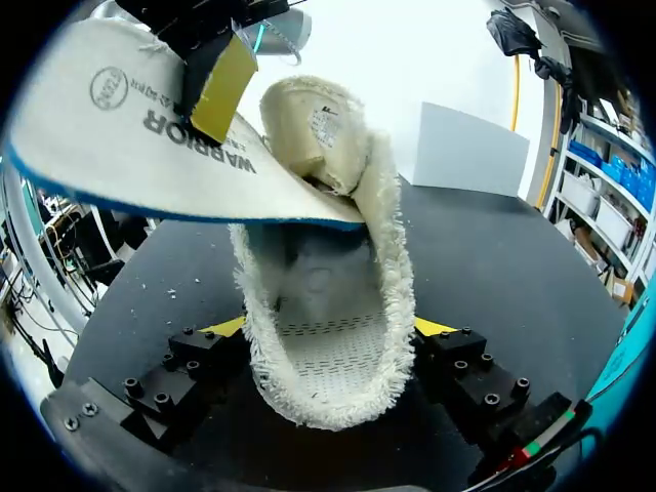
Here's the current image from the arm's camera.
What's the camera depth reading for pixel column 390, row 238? Approx. 9.3 centimeters.
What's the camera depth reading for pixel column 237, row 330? Approx. 8.3 centimeters.
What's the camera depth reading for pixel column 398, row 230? Approx. 9.3 centimeters.
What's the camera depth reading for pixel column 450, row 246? Approx. 19.3 centimeters.
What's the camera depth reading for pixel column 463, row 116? Approx. 25.6 centimeters.
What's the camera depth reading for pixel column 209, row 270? Approx. 16.0 centimeters.
